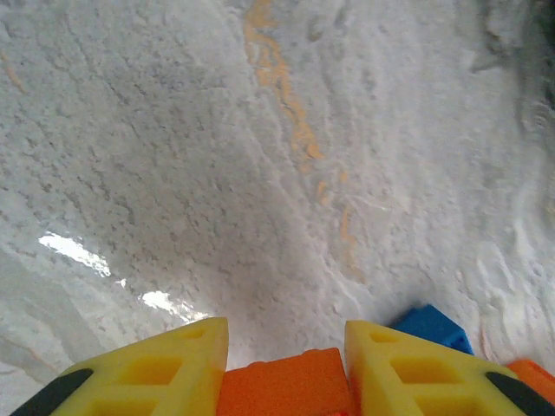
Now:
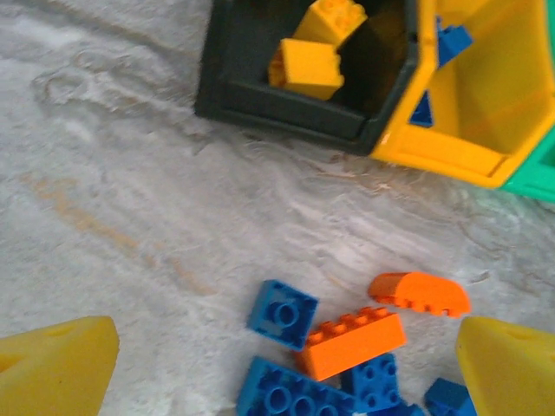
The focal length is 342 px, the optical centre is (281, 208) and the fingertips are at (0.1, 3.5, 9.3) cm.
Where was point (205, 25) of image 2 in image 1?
out of view
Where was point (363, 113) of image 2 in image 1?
out of view
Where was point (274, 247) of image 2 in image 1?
[459, 264]
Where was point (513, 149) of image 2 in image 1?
out of view
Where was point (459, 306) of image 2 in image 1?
out of view
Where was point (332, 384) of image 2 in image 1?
out of view
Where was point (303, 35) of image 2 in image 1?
out of view
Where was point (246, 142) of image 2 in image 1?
[539, 100]
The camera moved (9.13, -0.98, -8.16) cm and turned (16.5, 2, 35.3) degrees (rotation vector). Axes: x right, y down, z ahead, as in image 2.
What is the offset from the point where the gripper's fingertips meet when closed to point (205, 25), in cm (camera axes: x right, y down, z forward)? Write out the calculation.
In image 1: out of view, so can't triangulate
Estimated depth ≈ 24.3 cm
Right of the camera ≈ -5.5 cm
Down from the camera ≈ -13.2 cm
Offset = (right, down, depth) - fingertips = (-5.5, -13.2, 24.3) - (0.1, 3.5, 9.3) = (-5.6, -16.7, 15.0) cm
Would closing now pinch that exact spot? no
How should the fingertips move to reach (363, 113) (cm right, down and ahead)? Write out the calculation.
In image 1: out of view, so can't triangulate
Estimated depth ≈ 22.0 cm
Right of the camera = (x - centre x) · depth / focal length = (363 - 281) · 22.0 / 342 = 5.3 cm
Down from the camera = (y - centre y) · depth / focal length = (113 - 208) · 22.0 / 342 = -6.1 cm
Offset = (right, down, depth) - fingertips = (5.3, -6.1, 22.0) - (0.1, 3.5, 9.3) = (5.2, -9.6, 12.7) cm
Would closing now pinch that exact spot? no
